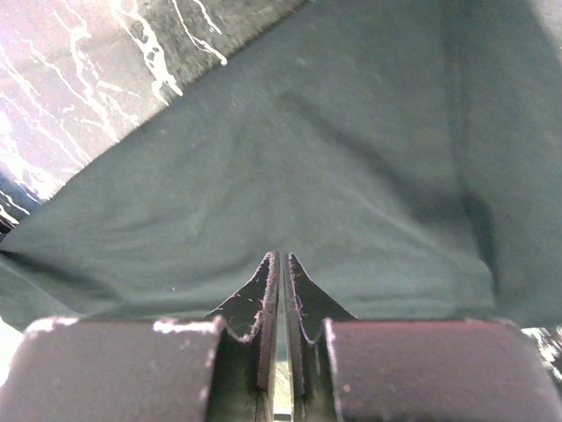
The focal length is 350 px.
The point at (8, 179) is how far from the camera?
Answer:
14.0 in
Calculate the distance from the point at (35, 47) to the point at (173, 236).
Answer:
7.0 in
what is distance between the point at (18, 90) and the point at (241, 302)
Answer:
11.9 in
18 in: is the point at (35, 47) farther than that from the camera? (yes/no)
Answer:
no
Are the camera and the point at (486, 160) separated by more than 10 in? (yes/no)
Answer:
no
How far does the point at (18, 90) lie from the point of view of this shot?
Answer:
10.9 in
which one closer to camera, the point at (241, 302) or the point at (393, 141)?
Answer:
the point at (241, 302)
